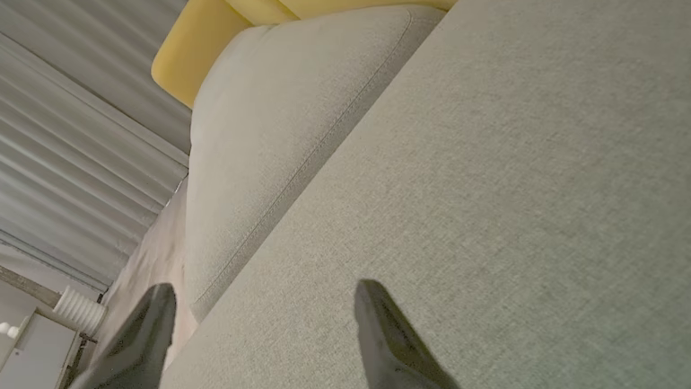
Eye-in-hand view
- Estimate the distance from the camera to the spot at pixel (x=316, y=27).
- Seen from the camera, the spot at pixel (x=316, y=27) lies at a depth of 92 centimeters.
- How far are the spot at pixel (x=126, y=137) and the spot at pixel (x=481, y=284) from each other?
- As the crow flies, the spot at pixel (x=126, y=137) to the spot at pixel (x=481, y=284) is 368 centimeters.
- What's the distance to the spot at pixel (x=481, y=284) from the camera position?
- From the viewpoint of this photo, the spot at pixel (x=481, y=284) is 20 centimeters away.
- Distance of the spot at pixel (x=126, y=137) from the lens?
- From the viewpoint of this photo, the spot at pixel (x=126, y=137) is 337 centimeters away.
- is the spot at pixel (x=100, y=13) closer than 170 centimeters to the camera
- No
- So how far away from us is the spot at pixel (x=455, y=192) in this picture?
- Looking through the camera, the spot at pixel (x=455, y=192) is about 25 centimeters away.
- Tell me which of the spot at pixel (x=286, y=4) and the spot at pixel (x=39, y=139) sits nearer to the lens.
- Looking at the spot at pixel (x=286, y=4) and the spot at pixel (x=39, y=139), the camera sits closer to the spot at pixel (x=286, y=4).
